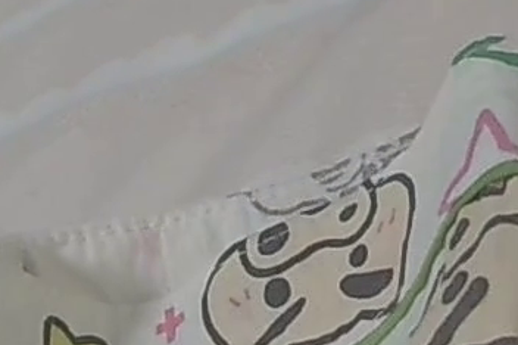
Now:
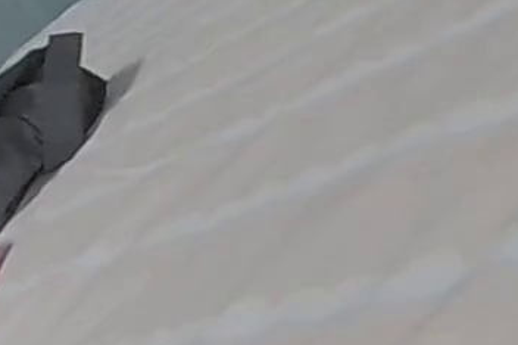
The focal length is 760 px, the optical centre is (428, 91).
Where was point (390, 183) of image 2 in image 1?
[73, 135]
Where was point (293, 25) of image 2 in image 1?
out of view
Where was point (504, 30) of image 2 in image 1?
out of view
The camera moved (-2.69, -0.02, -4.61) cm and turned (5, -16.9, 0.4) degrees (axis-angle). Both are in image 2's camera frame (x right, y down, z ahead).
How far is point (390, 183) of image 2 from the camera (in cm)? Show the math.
Same point in image 1: (73, 135)
Lens distortion: too large to triangulate
Depth by eye ≈ 29.5 cm
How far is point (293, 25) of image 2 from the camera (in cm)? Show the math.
Same point in image 1: out of view, so can't triangulate
Depth by eye ≈ 52.3 cm
